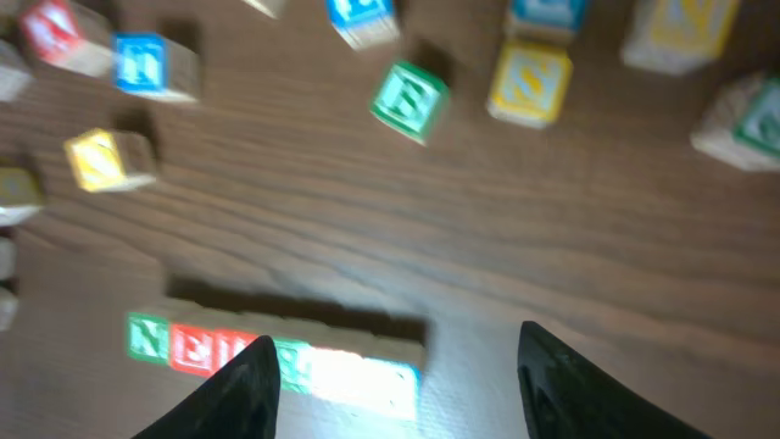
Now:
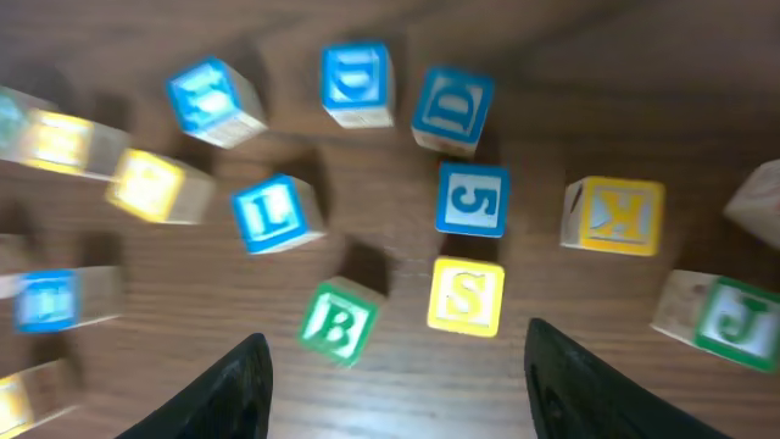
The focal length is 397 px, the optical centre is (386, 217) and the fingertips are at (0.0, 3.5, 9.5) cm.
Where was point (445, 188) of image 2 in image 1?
out of view
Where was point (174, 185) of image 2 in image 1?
out of view
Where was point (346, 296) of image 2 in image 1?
[419, 75]
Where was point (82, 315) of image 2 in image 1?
[168, 86]
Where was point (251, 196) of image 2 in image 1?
out of view
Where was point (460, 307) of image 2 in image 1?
[524, 92]
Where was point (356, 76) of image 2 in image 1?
out of view
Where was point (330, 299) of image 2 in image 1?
[405, 75]
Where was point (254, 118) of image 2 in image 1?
out of view
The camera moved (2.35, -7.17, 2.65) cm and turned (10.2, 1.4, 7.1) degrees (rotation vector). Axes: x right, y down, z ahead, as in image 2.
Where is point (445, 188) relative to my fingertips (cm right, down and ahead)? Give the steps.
In image 1: out of view, so can't triangulate
Estimated depth ≈ 17.4 cm
Right of the camera = (x − centre x) × depth / focal length = (445 − 386) × 17.4 / 397 = 2.6 cm
Down from the camera = (y − centre y) × depth / focal length = (188 − 217) × 17.4 / 397 = -1.3 cm
Offset = (right, down, depth) − fingertips = (2.6, -1.3, 17.4) − (0.0, 3.5, 9.5) = (2.6, -4.8, 7.9) cm
Between the fingers? no
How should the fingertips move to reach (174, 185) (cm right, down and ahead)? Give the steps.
In image 1: out of view, so can't triangulate
Estimated depth ≈ 19.6 cm
Right of the camera = (x − centre x) × depth / focal length = (174 − 386) × 19.6 / 397 = -10.5 cm
Down from the camera = (y − centre y) × depth / focal length = (185 − 217) × 19.6 / 397 = -1.6 cm
Offset = (right, down, depth) − fingertips = (-10.5, -1.6, 19.6) − (0.0, 3.5, 9.5) = (-10.5, -5.1, 10.1) cm
Between the fingers? no
